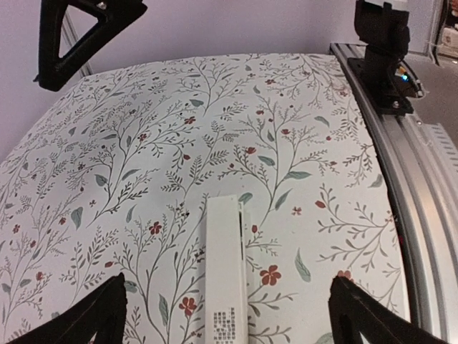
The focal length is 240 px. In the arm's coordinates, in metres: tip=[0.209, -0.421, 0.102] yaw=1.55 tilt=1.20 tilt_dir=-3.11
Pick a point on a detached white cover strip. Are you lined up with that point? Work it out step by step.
Detached white cover strip: at (226, 320)
Where the gripper would land, going straight down: (241, 317)
Gap right in the image ≈ -0.011 m
Gap up in the image ≈ -0.002 m
Image right, in the arm's axes = (cos(yaw), sin(yaw)) = (cos(1.55), sin(1.55)) = (0.021, 1.000)
Image up, in the arm's axes = (-sin(yaw), cos(yaw)) = (-1.000, 0.021)
Move = gap right × image right + gap up × image up = -0.011 × (0.021, 1.000) + (-0.002) × (-1.000, 0.021) = (0.002, -0.011) m
Target = tip + move = (0.209, -0.421) + (0.002, -0.011) = (0.211, -0.432) m
Distance to move = √(0.002² + (-0.011)²) = 0.011 m
Lined up (within 0.02 m)? 0.011 < 0.02, so yes
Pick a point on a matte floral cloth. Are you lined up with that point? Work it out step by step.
Matte floral cloth: at (109, 183)
Where the gripper would land, going straight down: (241, 317)
Gap right in the image ≈ -0.169 m
Gap up in the image ≈ 0.160 m
Image right, in the arm's axes = (cos(yaw), sin(yaw)) = (cos(1.55), sin(1.55)) = (0.021, 1.000)
Image up, in the arm's axes = (-sin(yaw), cos(yaw)) = (-1.000, 0.021)
Move = gap right × image right + gap up × image up = -0.169 × (0.021, 1.000) + 0.160 × (-1.000, 0.021) = (-0.164, -0.166) m
Target = tip + move = (0.209, -0.421) + (-0.164, -0.166) = (0.045, -0.587) m
Distance to move = √((-0.164)² + (-0.166)²) = 0.233 m
Lined up (within 0.02 m)? 0.233 ≥ 0.02, so no
